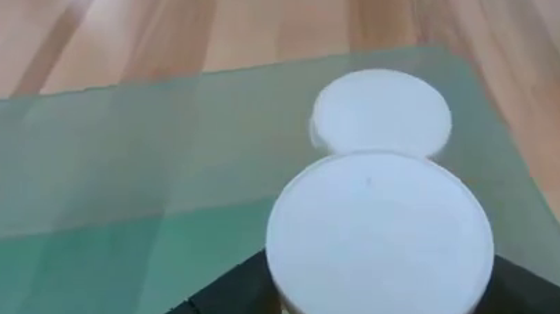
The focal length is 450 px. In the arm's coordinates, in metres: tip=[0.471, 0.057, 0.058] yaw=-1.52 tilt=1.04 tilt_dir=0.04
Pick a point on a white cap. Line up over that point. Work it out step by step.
White cap: at (380, 239)
Where the gripper would land: (374, 261)
Error right in the image ≈ -0.002 m
Error up in the image ≈ -0.010 m (as if seen from straight overhead; perspective puts the point's pixel above the landing spot)
Image right, in the arm's axes = (cos(yaw), sin(yaw)) = (cos(-1.52), sin(-1.52)) = (0.051, -0.999)
Image up, in the arm's axes = (-sin(yaw), cos(yaw)) = (0.999, 0.051)
Move = error right * image right + error up * image up = -0.002 * (0.051, -0.999) + (-0.010) * (0.999, 0.051) = (-0.010, 0.001) m
Goal = tip + move = (0.471, 0.057) + (-0.010, 0.001) = (0.461, 0.058) m
Distance to move = sqrt((-0.010)^2 + 0.001^2) = 0.010 m
Lined up to begin with (within 0.02 m)? 0.010 < 0.02, so yes
